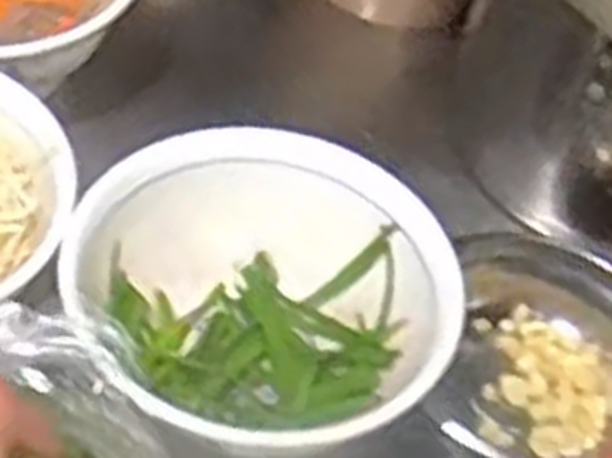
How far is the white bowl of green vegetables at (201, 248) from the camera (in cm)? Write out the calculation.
Edges: (58, 291), (465, 291)
True size ≈ 22.3 cm
Size in the image = 465 - 58 = 407 px
Focal length ≈ 1310 px
Distance = focal length · true size / size in the image = 1310 · 22.3 / 407 = 71.8 cm
